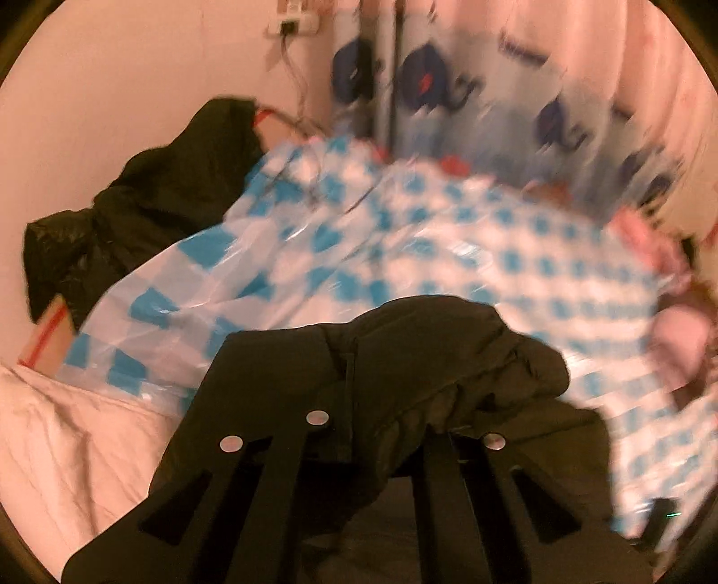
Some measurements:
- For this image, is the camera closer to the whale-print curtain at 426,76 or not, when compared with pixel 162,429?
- nope
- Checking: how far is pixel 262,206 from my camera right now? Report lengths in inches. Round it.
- 15 inches
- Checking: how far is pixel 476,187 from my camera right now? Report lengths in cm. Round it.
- 67 centimeters
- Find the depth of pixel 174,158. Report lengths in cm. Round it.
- 31 centimeters
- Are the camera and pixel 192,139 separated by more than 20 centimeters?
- yep
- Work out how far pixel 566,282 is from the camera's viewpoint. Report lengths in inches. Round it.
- 22 inches
